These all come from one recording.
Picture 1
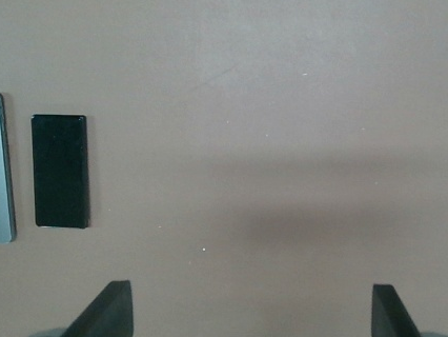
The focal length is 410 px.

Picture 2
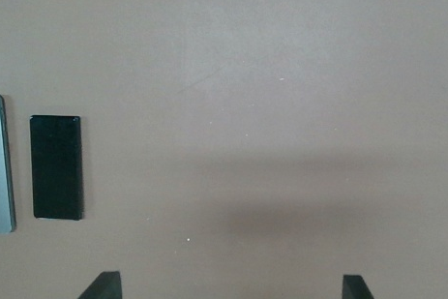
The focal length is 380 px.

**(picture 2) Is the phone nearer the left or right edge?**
left

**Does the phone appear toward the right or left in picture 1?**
left

